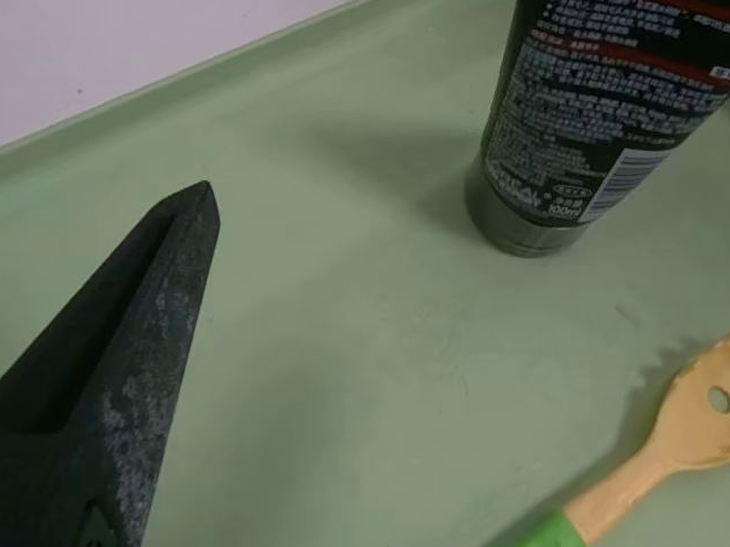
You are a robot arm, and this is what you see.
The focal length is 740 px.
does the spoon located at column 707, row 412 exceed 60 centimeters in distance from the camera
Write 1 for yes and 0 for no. 0
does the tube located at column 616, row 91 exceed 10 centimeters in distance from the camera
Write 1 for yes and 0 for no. 1
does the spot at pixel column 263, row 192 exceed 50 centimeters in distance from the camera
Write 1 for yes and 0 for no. 0
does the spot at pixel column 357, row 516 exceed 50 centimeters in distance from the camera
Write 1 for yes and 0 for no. 0
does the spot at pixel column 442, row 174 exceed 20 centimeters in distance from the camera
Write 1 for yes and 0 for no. 1
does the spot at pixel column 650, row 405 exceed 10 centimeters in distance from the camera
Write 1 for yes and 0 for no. 1
